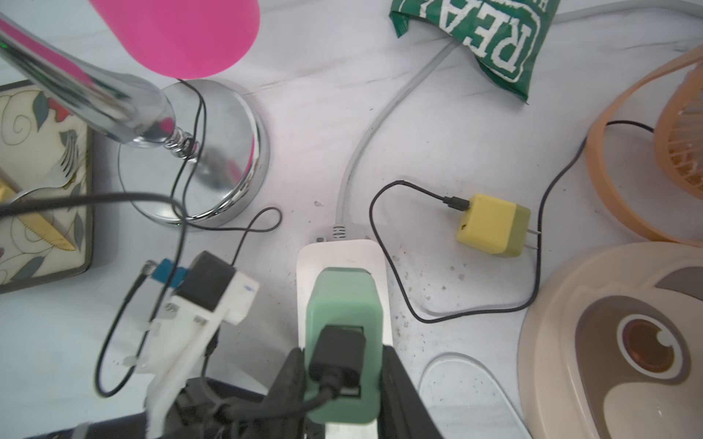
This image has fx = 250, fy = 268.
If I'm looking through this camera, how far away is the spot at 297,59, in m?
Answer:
Roughly 0.278 m.
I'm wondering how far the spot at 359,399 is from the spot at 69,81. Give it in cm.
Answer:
Roughly 20.4 cm.
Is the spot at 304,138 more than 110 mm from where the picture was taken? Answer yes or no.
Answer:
Yes.
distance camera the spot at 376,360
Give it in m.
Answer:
Roughly 0.078 m.
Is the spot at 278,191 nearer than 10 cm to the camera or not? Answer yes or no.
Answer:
No.
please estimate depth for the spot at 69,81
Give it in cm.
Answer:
Roughly 13.3 cm.
